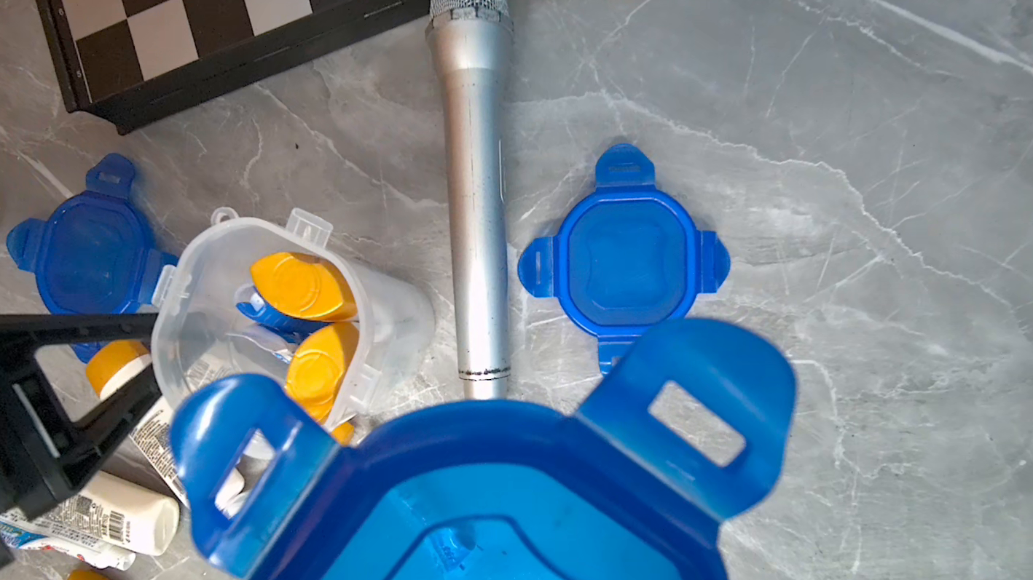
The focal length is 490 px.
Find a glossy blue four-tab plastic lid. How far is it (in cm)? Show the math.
Location: (93, 257)
Edges: (39, 291), (144, 217)
Span in pixels = √((144 - 39)² + (291 - 217)²) = 128 px
Actual span ≈ 8.9 cm
Distance from the camera = focal length × actual span / span in pixels = 490 × 8.9 / 128 = 34.1 cm
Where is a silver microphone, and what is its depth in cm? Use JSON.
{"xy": [472, 26], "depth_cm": 25.6}
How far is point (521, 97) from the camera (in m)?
0.301
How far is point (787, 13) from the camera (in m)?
0.285
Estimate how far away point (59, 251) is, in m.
0.325
